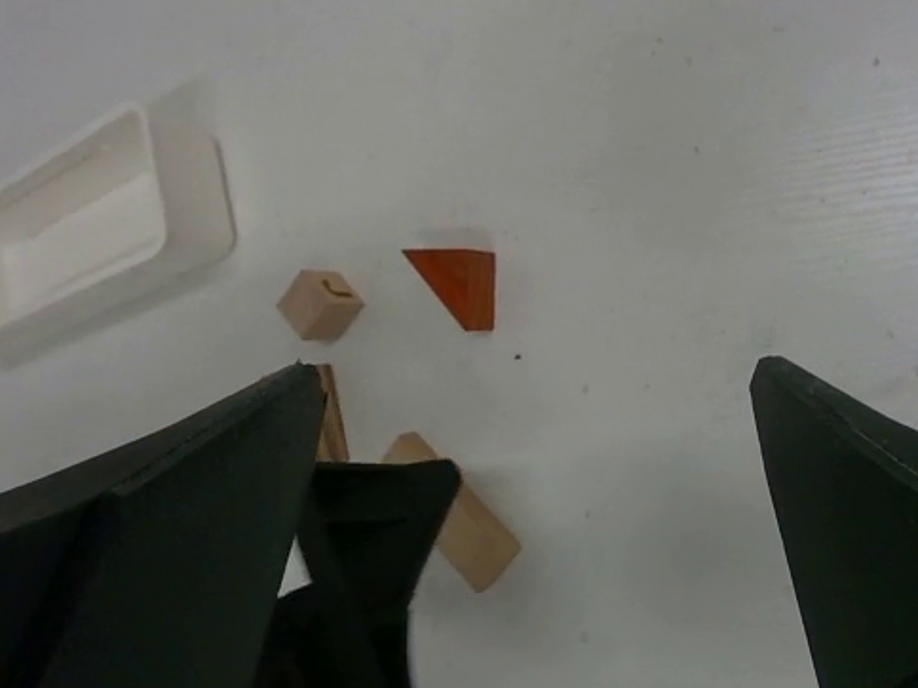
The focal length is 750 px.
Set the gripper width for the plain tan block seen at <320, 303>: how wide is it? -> 3.8 centimetres
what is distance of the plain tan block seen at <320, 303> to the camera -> 41.8 centimetres
